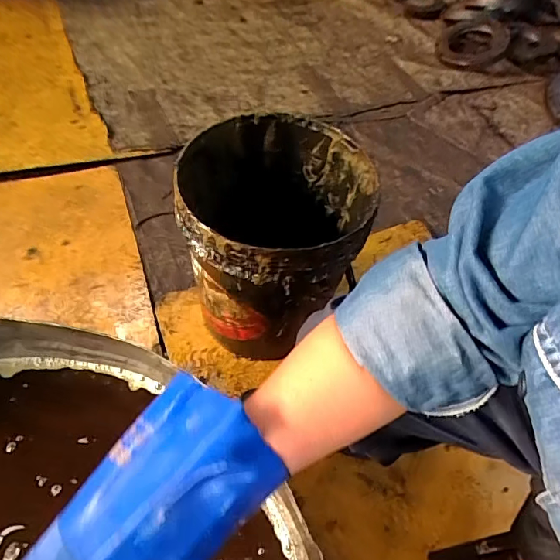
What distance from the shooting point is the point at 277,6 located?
3.891 feet

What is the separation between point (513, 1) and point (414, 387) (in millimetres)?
1535

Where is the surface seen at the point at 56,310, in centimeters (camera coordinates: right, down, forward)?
(-43.3, 5.9, 85.6)

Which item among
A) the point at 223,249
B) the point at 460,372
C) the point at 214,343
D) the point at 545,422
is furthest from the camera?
the point at 214,343

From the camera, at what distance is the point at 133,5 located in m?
1.406

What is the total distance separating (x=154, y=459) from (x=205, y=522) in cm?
4.6

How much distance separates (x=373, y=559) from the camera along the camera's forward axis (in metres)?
0.666

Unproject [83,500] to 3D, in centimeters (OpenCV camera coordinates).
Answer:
(-11.4, 12.8, 25.7)

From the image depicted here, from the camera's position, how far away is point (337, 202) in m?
0.749

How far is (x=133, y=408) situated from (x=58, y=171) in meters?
0.771

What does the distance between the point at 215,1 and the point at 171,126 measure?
1.475ft

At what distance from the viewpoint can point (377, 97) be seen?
3.945 feet

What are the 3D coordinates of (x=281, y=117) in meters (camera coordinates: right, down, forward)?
(0.003, -0.250, 0.684)

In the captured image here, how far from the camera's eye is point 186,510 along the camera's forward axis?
0.245m

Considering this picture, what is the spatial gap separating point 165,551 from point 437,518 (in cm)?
60.5

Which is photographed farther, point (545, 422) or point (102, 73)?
point (102, 73)

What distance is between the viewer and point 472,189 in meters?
0.273

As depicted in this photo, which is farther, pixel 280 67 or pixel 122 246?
pixel 280 67

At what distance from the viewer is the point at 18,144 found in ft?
3.546

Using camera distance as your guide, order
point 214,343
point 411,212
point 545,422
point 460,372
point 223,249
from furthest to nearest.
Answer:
1. point 411,212
2. point 214,343
3. point 223,249
4. point 460,372
5. point 545,422

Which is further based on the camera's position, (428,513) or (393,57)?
(393,57)

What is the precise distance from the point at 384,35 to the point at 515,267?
53.16 inches

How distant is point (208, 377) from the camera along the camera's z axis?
0.799 meters
